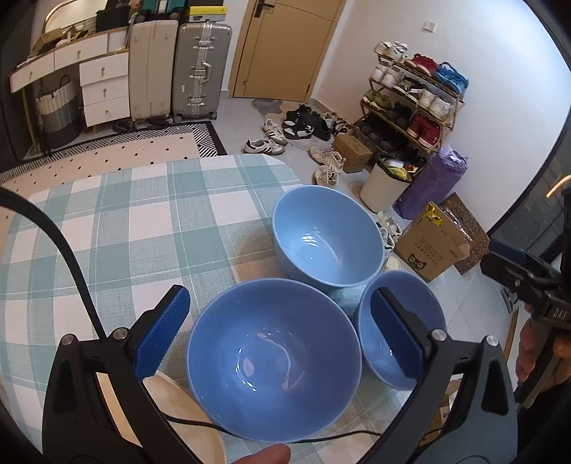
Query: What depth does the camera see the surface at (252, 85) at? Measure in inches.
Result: 71.3
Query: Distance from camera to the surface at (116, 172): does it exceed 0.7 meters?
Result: nope
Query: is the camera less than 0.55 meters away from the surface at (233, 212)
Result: yep
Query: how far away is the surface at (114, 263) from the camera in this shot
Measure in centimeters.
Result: 24.9
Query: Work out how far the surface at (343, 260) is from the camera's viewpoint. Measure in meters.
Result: 0.339
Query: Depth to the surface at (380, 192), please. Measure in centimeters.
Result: 112.6
